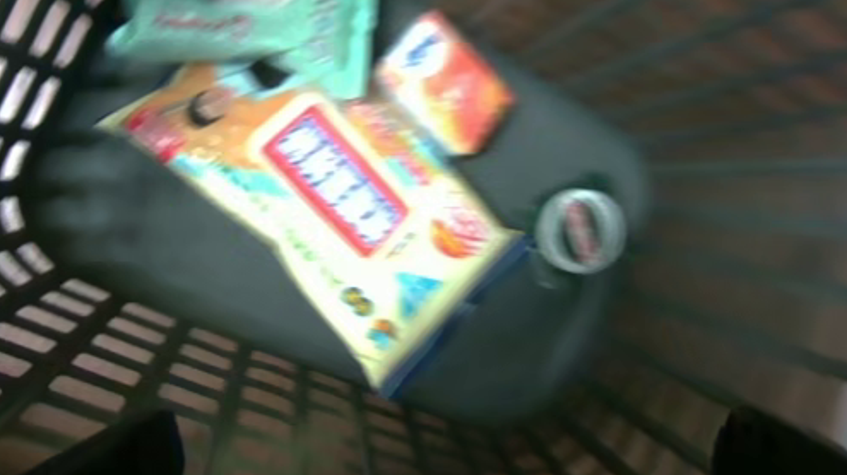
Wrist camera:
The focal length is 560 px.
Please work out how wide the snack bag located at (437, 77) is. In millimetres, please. 76 millimetres
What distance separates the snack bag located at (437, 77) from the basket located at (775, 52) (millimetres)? 173 millimetres
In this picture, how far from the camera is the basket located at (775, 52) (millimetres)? 231 millimetres
